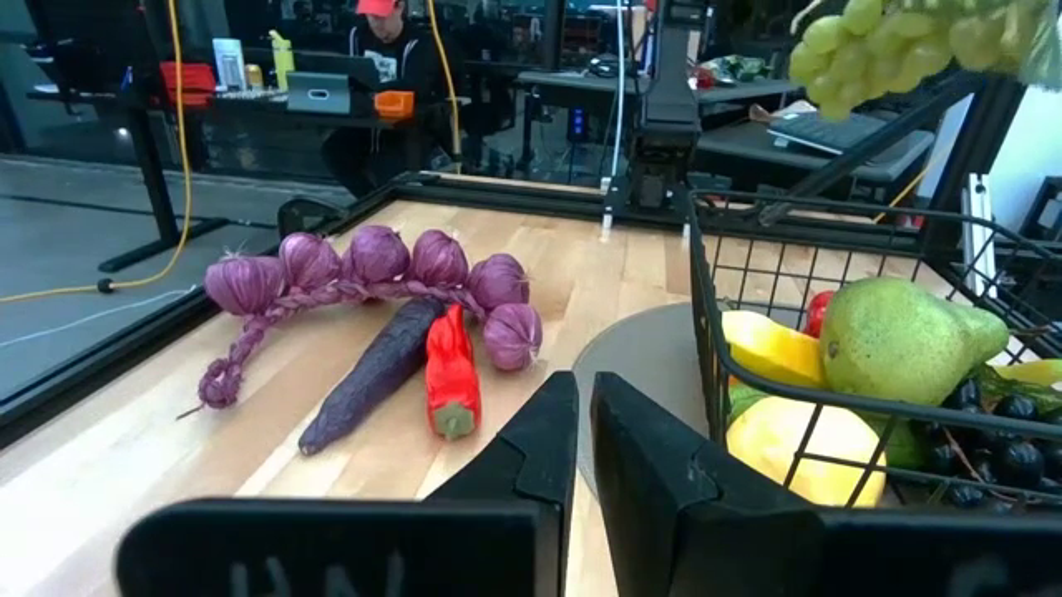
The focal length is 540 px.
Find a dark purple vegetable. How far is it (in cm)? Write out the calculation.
Pixel: (392, 359)
Edge pixels: (356, 364), (390, 393)
Apparent size = √((390 - 356)² + (393 - 364)²) = 45 px
True size ≈ 3.3 cm
Distance = focal length × true size / apparent size = 540 × 3.3 / 45 = 39.6 cm
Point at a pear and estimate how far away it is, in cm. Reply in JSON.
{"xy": [905, 340], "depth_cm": 28.3}
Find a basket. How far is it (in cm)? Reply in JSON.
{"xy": [920, 246], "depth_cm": 70.1}
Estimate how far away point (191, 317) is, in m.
0.451
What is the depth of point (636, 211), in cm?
75.4
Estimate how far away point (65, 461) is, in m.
0.312
